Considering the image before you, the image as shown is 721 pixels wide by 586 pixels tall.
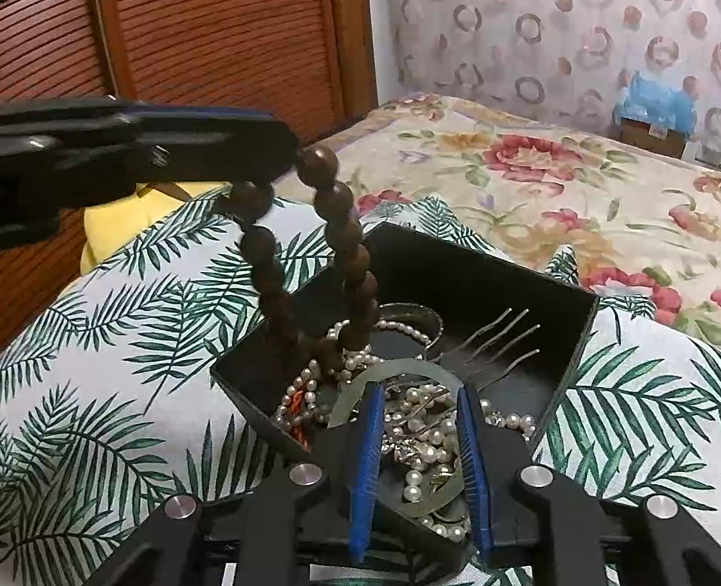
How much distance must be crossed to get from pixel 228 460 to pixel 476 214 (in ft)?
2.384

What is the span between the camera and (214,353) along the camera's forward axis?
0.844 feet

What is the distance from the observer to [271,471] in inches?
7.47

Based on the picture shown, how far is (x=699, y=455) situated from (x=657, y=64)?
74.81 inches

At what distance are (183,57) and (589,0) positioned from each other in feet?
5.362

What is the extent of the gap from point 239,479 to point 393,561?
0.087 meters

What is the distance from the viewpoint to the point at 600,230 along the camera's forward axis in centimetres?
72.4

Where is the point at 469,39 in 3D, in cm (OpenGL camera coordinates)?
(49.9, 126.3, -172.3)

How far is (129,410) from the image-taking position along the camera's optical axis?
0.762 feet

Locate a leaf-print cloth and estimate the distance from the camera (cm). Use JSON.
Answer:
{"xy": [87, 379], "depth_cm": 25.9}

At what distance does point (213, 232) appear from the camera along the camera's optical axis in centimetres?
37.4

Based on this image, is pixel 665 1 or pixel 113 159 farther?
pixel 665 1

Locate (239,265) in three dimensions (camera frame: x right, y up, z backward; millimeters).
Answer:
(-98, 22, -324)

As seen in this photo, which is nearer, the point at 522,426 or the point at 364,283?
the point at 364,283

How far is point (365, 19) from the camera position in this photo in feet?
6.032

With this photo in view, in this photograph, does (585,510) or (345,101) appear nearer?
(585,510)

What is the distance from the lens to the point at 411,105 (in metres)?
1.271

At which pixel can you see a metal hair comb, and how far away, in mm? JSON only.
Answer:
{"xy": [500, 342], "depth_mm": 211}

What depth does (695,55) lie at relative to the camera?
3.607ft

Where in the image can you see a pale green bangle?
(402,367)
